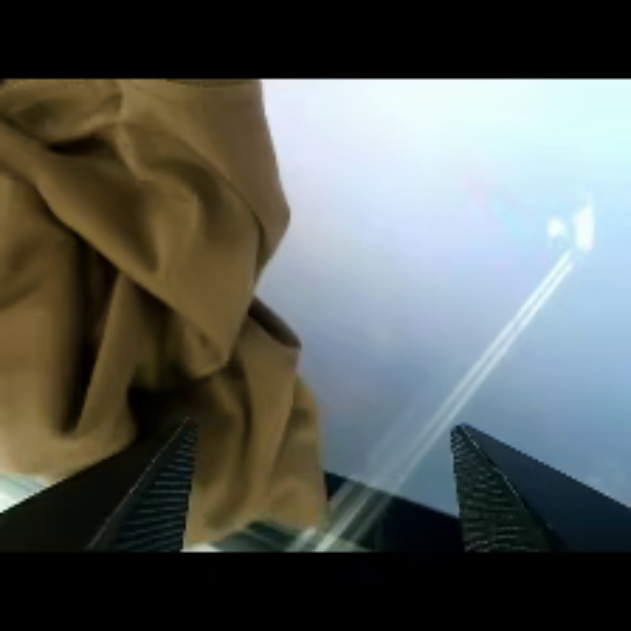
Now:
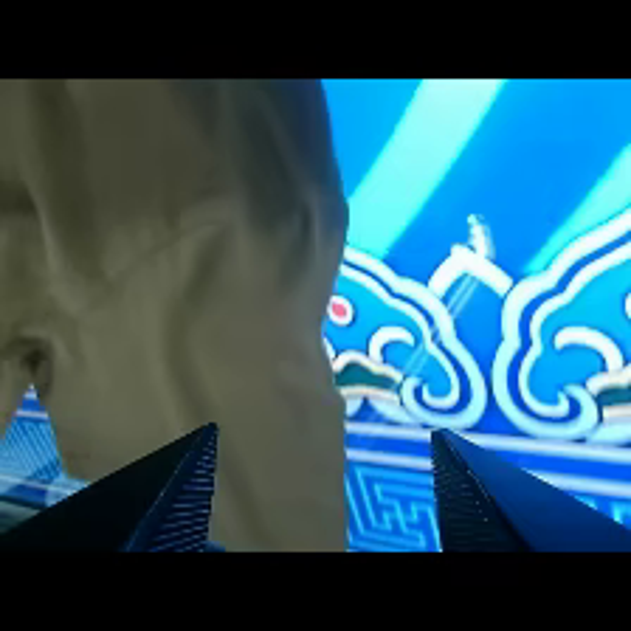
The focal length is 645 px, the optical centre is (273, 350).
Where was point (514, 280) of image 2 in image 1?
out of view
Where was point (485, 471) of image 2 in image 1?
on the gripper
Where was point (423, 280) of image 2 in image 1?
out of view
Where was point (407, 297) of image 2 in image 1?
out of view
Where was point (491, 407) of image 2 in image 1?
out of view
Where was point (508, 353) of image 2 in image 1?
out of view
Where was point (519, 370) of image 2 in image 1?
out of view
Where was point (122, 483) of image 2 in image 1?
on the gripper
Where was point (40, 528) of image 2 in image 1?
on the gripper
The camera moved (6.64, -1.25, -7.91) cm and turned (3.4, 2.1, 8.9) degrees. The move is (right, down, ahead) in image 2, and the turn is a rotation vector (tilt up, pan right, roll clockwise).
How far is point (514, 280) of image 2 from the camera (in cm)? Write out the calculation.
In image 1: out of view, so can't triangulate
Depth by eye ≈ 21.0 cm
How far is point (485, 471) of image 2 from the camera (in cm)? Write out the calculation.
In image 1: it moves with the camera, so can't triangulate
Depth by eye ≈ 13.6 cm
